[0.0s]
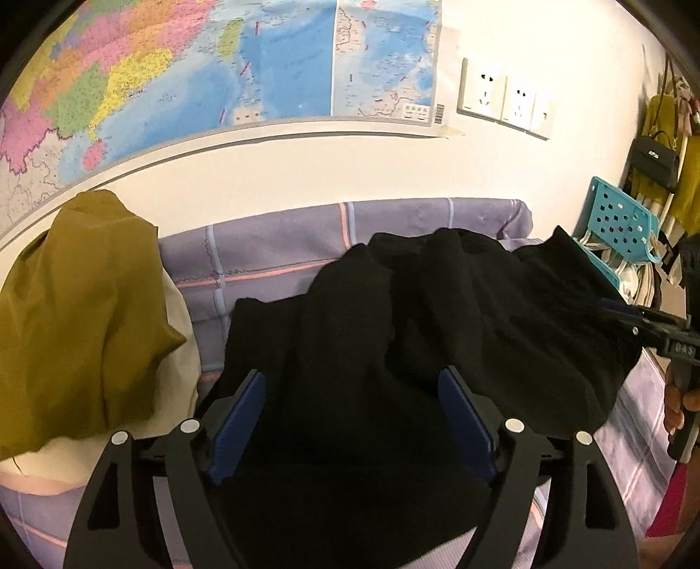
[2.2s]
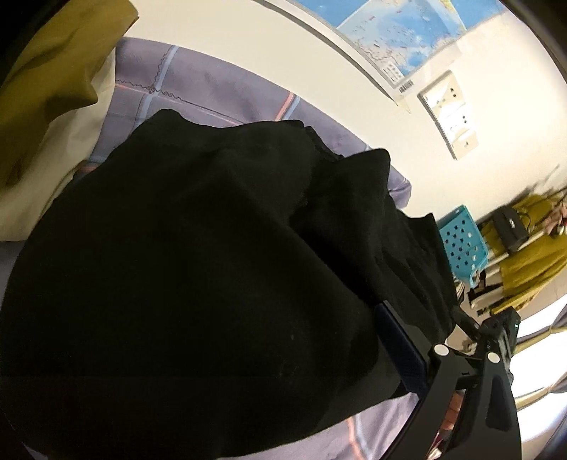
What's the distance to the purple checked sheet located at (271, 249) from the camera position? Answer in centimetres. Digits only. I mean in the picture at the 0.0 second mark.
30.6
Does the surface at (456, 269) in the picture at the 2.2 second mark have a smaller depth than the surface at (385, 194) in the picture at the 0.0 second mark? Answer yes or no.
No.
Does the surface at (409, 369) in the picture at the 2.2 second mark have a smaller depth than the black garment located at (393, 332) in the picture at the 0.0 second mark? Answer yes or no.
Yes.
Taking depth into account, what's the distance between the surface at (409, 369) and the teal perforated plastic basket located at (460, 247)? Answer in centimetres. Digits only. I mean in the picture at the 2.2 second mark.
80.9
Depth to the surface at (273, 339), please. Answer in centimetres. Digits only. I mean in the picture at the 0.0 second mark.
18.8
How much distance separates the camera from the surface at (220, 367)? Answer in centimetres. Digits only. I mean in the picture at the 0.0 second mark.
19.8
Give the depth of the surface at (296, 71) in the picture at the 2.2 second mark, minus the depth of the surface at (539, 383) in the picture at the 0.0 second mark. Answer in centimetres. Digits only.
5.7
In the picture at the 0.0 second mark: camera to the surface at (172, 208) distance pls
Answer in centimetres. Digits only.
24.6
